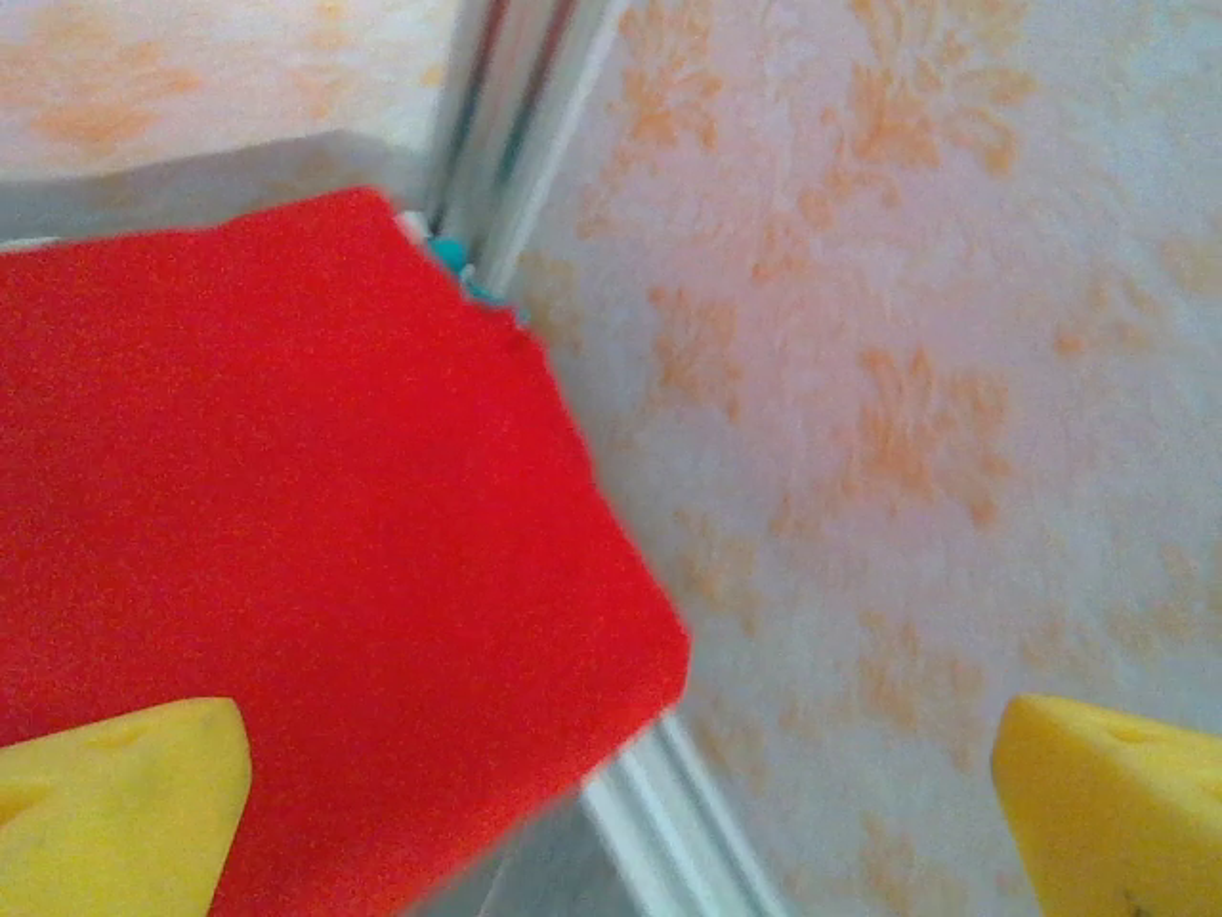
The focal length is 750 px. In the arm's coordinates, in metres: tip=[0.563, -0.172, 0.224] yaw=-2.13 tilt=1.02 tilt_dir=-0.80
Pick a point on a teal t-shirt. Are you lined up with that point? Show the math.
Teal t-shirt: at (451, 249)
Going straight down, the gripper lands at: (440, 813)
Gap right in the picture ≈ -0.018 m
Gap up in the picture ≈ 0.204 m
Picture right, in the arm's axes = (cos(yaw), sin(yaw)) = (cos(-2.13), sin(-2.13)) = (-0.531, -0.848)
Picture up, in the arm's axes = (-sin(yaw), cos(yaw)) = (0.848, -0.531)
Move = gap right * picture right + gap up * picture up = -0.018 * (-0.531, -0.848) + 0.204 * (0.848, -0.531) = (0.183, -0.093) m
Target = tip + move = (0.563, -0.172) + (0.183, -0.093) = (0.746, -0.265) m
Distance to move = sqrt(0.183^2 + (-0.093)^2) = 0.205 m
Lined up (within 0.02 m)? 0.205 >= 0.02, so no
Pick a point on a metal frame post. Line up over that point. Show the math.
Metal frame post: at (505, 132)
Going straight down, the gripper lands at: (440, 813)
Gap right in the picture ≈ -0.007 m (measured in the arm's xy plane; from this camera angle, the point appears right of the landing spot)
Gap up in the picture ≈ 0.245 m
Picture right, in the arm's axes = (cos(yaw), sin(yaw)) = (cos(-2.13), sin(-2.13)) = (-0.531, -0.848)
Picture up, in the arm's axes = (-sin(yaw), cos(yaw)) = (0.848, -0.531)
Move = gap right * picture right + gap up * picture up = -0.007 * (-0.531, -0.848) + 0.245 * (0.848, -0.531) = (0.211, -0.124) m
Target = tip + move = (0.563, -0.172) + (0.211, -0.124) = (0.774, -0.296) m
Distance to move = sqrt(0.211^2 + (-0.124)^2) = 0.245 m
Already lined up (within 0.02 m)? 0.245 >= 0.02, so no
